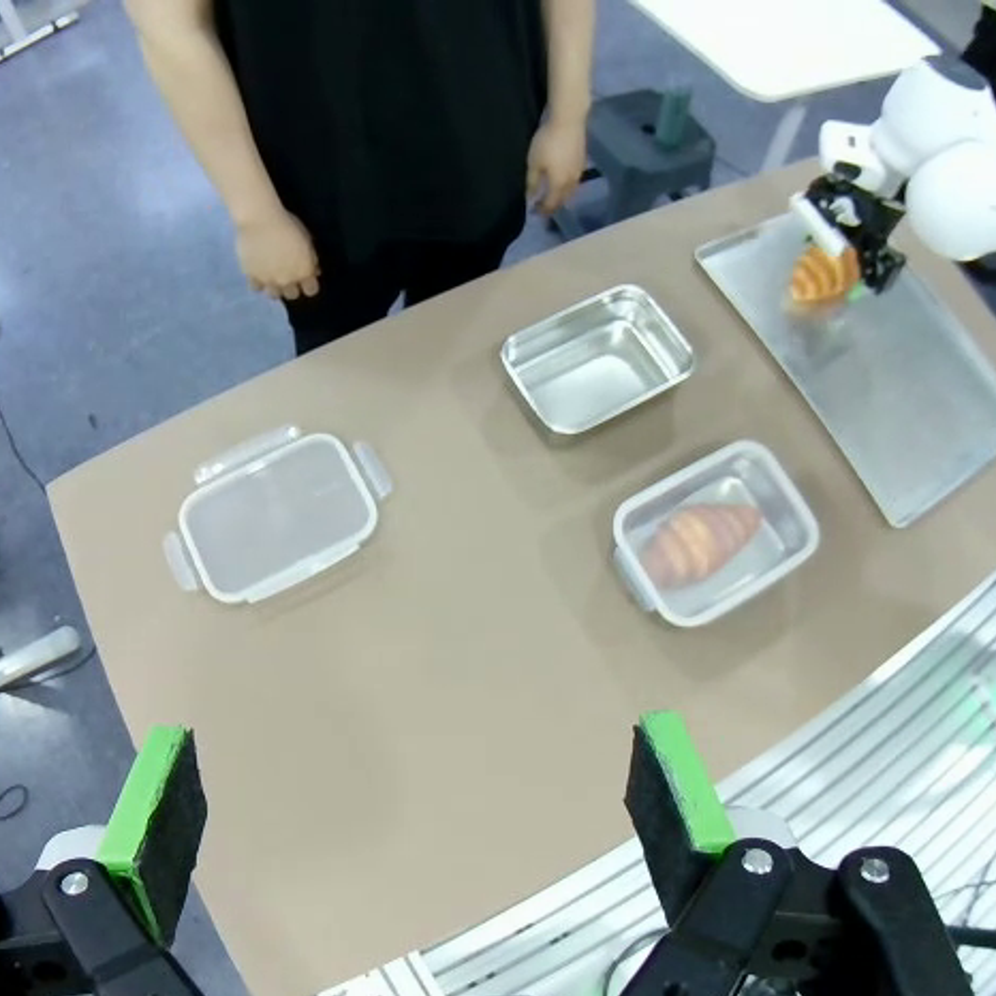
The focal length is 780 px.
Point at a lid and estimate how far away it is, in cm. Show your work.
Location: (285, 507)
Edges: (188, 555), (368, 465)
Apparent size = √((368 - 188)² + (555 - 465)²) = 201 px
True size ≈ 20.3 cm
Depth = focal length · true size / apparent size = 780 · 20.3 / 201 = 78.8 cm
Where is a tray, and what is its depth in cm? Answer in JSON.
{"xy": [913, 405], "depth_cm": 79.4}
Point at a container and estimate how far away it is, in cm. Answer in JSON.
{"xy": [742, 475], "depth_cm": 74.5}
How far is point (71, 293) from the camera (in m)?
1.952
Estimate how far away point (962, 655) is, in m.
0.827
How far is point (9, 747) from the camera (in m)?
1.576
